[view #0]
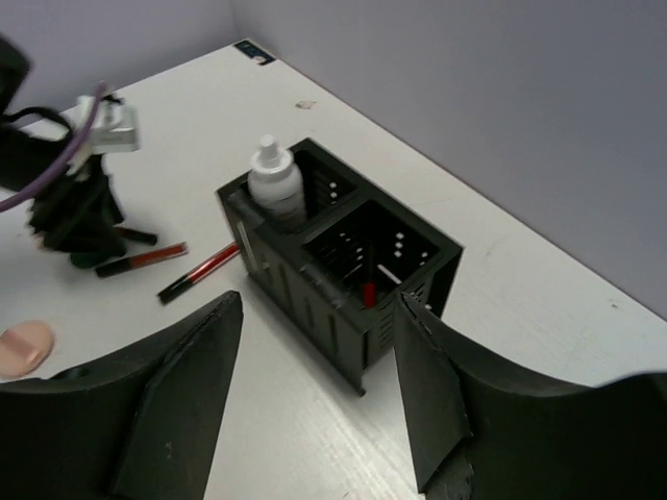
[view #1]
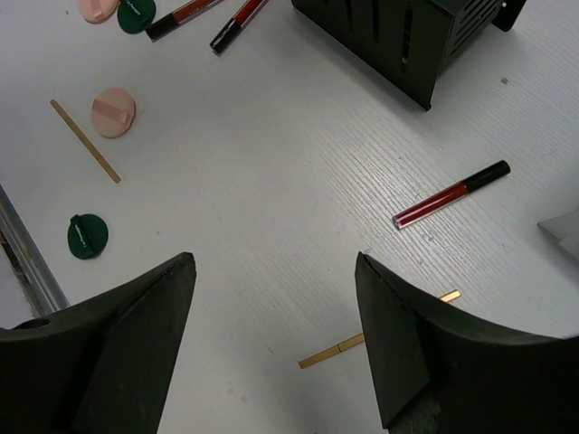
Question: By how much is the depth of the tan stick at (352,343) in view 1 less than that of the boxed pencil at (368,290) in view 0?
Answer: 9.9 centimetres

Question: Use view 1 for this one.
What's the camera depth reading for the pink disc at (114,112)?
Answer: 40.7 centimetres

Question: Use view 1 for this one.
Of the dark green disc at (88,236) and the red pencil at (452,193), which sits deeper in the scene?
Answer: The dark green disc

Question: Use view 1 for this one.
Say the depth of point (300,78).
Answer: 36.6 centimetres

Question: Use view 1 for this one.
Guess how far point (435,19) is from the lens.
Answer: 21.8 centimetres

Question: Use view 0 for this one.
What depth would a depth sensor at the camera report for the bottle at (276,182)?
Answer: 32.9 centimetres

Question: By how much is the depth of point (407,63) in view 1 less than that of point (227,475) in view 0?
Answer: 5.1 centimetres

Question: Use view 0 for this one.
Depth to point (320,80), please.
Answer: 68.2 centimetres

